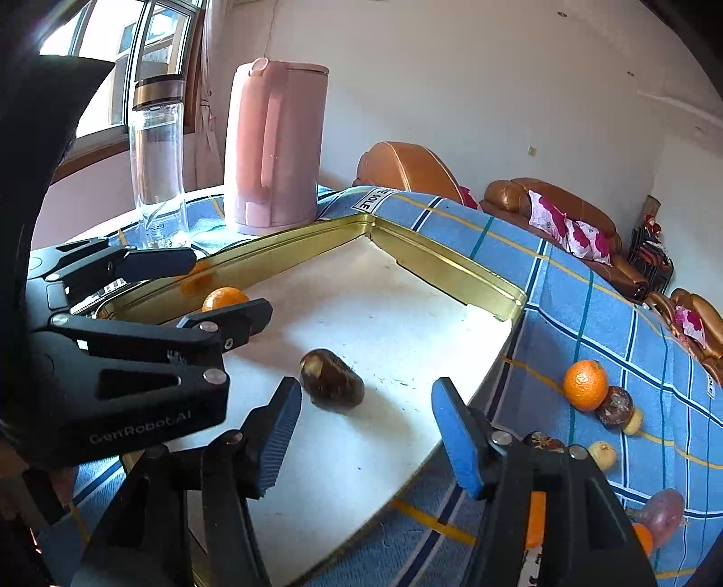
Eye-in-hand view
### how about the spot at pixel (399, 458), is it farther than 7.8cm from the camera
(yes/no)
Yes

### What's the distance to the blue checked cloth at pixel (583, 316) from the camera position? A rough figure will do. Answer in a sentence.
The depth of the blue checked cloth at pixel (583, 316) is 24cm.

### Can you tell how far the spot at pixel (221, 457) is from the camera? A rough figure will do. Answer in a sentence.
The spot at pixel (221, 457) has a depth from the camera of 6cm.

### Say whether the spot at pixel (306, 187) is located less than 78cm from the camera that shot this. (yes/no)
Yes

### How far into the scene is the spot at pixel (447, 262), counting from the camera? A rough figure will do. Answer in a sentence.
The photo places the spot at pixel (447, 262) at a depth of 26cm.

